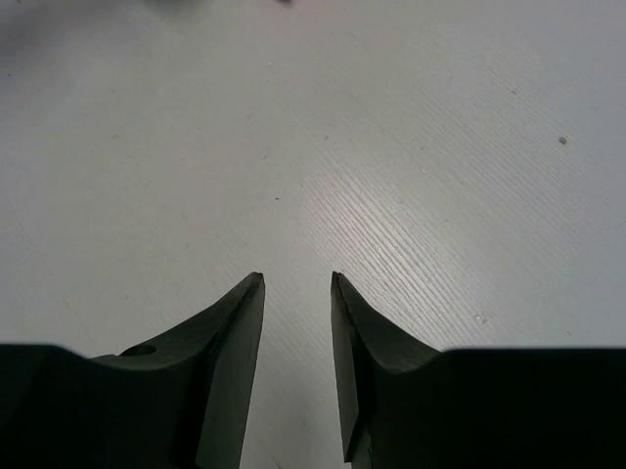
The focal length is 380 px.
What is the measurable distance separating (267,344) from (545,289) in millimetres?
207

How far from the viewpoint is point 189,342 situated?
8.2cm

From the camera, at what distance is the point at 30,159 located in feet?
1.125

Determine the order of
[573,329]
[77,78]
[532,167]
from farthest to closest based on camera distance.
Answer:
[77,78] > [532,167] > [573,329]

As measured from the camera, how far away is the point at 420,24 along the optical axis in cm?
33.5

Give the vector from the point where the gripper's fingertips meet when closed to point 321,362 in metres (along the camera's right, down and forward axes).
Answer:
(0.012, 0.073, 0.129)

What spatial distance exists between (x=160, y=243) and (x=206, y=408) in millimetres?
264

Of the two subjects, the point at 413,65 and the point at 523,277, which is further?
the point at 413,65

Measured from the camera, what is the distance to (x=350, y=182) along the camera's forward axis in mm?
308

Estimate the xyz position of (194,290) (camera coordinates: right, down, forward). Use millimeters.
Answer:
(-94, 40, 300)

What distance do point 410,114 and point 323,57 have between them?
94mm

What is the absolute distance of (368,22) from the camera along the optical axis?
0.341 metres

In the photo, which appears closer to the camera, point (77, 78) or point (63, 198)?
point (63, 198)

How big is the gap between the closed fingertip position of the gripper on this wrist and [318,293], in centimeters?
14.3

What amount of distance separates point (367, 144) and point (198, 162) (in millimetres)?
143

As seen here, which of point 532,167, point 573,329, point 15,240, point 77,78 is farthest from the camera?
point 77,78

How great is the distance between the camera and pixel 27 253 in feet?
1.055

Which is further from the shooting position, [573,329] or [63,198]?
[63,198]

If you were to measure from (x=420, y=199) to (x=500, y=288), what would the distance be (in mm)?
88

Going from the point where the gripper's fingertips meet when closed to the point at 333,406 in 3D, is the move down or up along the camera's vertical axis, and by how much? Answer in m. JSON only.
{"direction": "down", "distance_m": 0.101}

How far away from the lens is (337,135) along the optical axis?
0.319 metres

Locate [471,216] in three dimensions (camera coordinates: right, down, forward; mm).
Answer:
(122, -18, 293)

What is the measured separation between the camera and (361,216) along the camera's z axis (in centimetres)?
30.1

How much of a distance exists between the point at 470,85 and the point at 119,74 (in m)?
0.316

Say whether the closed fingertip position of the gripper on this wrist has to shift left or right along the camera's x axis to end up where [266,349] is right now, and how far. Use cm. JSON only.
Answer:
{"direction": "left", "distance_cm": 2.8}

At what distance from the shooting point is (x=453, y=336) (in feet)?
0.900

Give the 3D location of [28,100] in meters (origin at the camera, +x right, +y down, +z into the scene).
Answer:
(-0.269, -0.133, 0.358)
